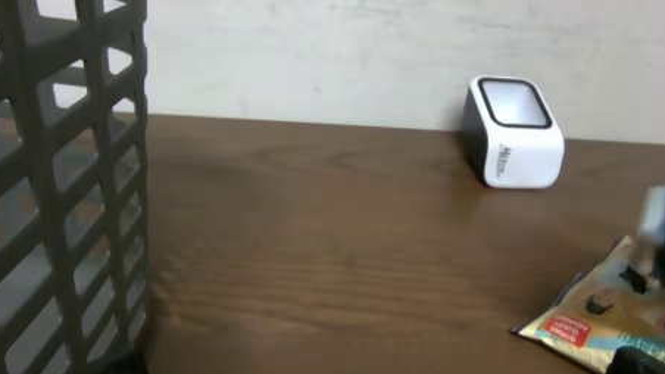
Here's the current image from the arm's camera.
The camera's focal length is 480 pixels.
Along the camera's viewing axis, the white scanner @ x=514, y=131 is 0.47 metres out.
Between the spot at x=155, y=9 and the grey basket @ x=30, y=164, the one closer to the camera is the grey basket @ x=30, y=164.
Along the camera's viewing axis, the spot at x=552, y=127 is 0.48 metres out.
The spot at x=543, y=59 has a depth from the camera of 0.56 metres.
